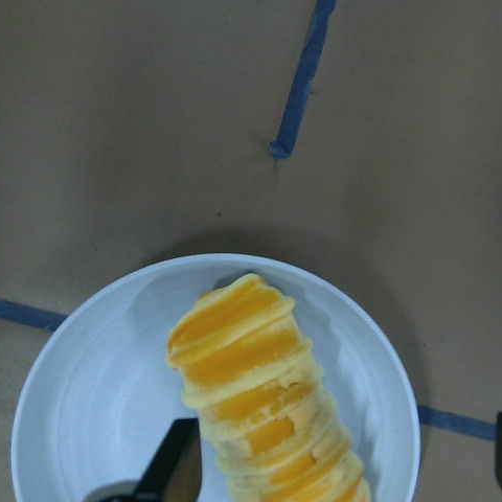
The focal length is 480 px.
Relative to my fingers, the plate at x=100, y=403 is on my left.
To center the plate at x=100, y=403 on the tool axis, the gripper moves 12.1cm to the left and 2.9cm down.
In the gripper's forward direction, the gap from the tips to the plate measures 9.1cm.
